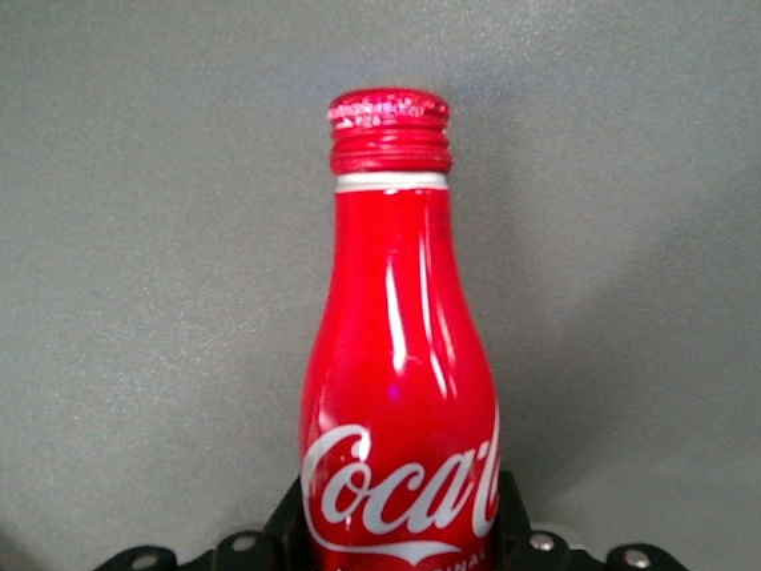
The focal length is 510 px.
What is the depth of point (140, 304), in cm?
15.5
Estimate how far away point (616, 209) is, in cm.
14.6
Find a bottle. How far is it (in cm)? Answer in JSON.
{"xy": [401, 418], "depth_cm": 10.8}
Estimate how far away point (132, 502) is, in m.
0.169
